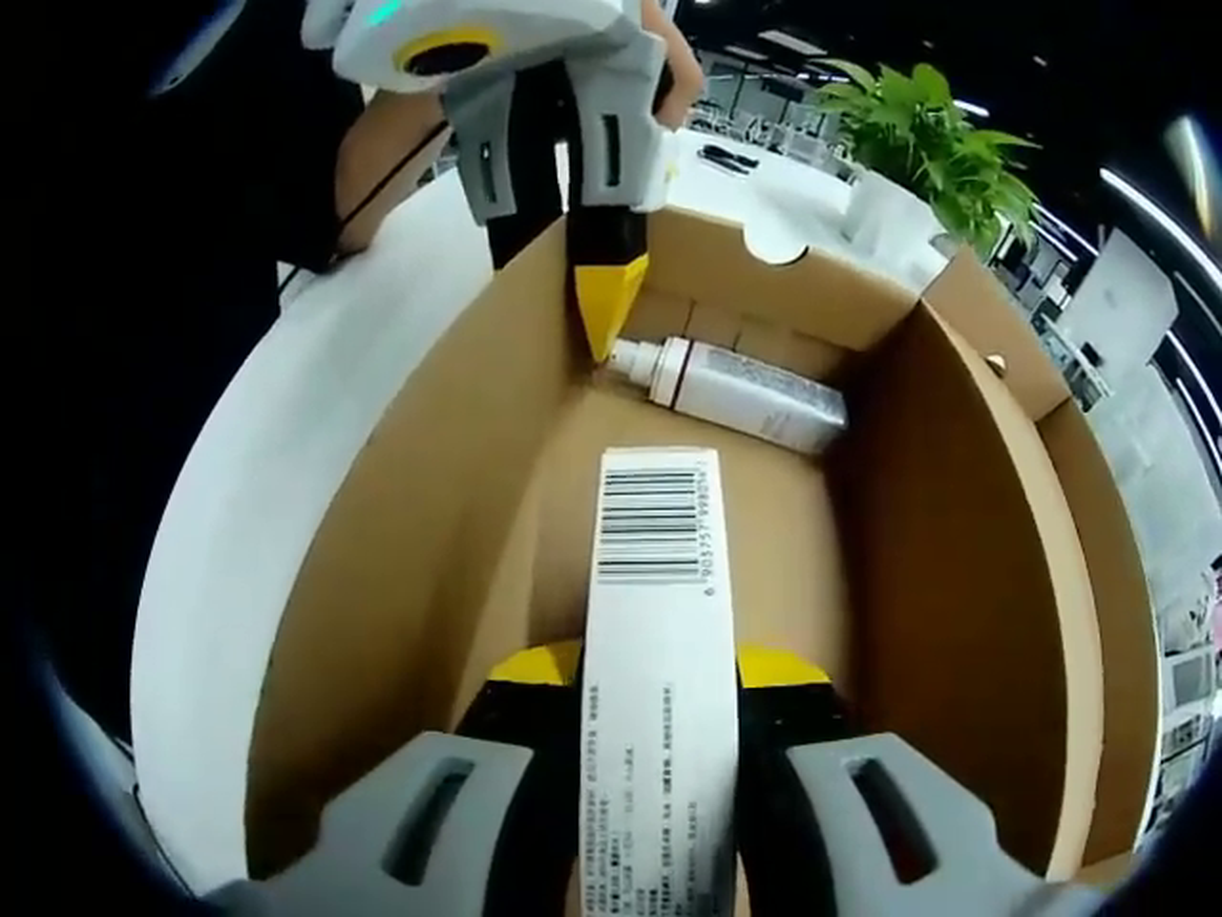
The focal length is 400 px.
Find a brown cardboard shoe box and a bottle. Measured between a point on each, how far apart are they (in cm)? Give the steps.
Brown cardboard shoe box: at (948, 562), depth ≈ 10.5 cm
Bottle: at (711, 383), depth ≈ 17.1 cm
Offset across the image ≈ 10.1 cm
Depth offset = 17.1 - 10.5 = 6.6 cm
Total distance = √(offset across the image² + depth offset²) = √(10.1² + 6.6²) = 12.1 cm
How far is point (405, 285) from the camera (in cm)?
22.8
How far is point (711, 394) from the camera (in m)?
0.175
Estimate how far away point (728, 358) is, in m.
0.178
